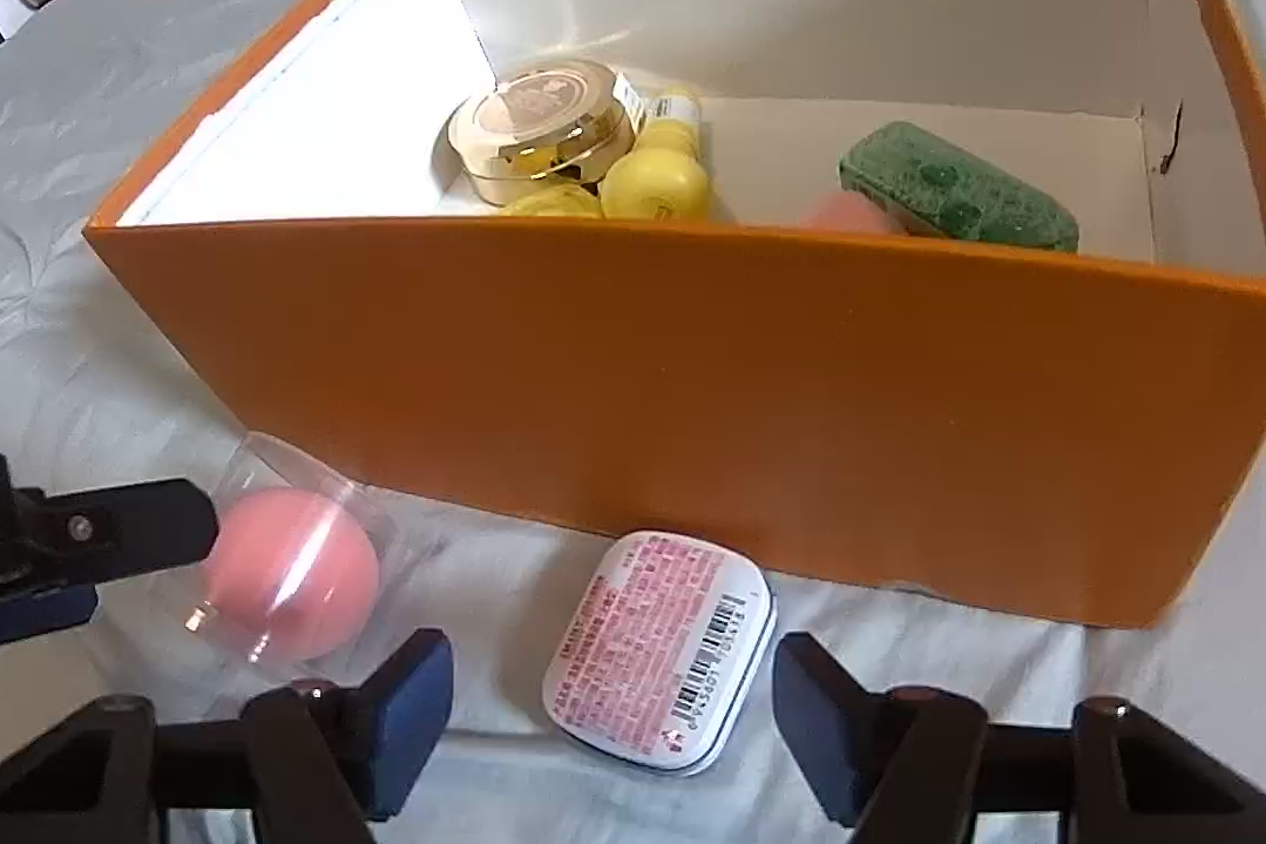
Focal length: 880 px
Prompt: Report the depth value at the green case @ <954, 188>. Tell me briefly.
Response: The distance between the lens and the green case @ <954, 188> is 9.1 inches.

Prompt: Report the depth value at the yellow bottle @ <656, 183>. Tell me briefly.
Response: The distance between the lens and the yellow bottle @ <656, 183> is 11.5 inches.

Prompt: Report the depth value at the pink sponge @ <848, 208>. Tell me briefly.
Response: The distance between the lens and the pink sponge @ <848, 208> is 9.0 inches.

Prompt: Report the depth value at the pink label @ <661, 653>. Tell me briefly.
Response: The distance between the lens and the pink label @ <661, 653> is 8.1 inches.

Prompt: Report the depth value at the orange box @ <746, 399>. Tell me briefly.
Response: The distance between the lens and the orange box @ <746, 399> is 6.6 inches.

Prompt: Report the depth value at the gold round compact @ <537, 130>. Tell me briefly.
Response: The distance between the lens and the gold round compact @ <537, 130> is 13.2 inches.

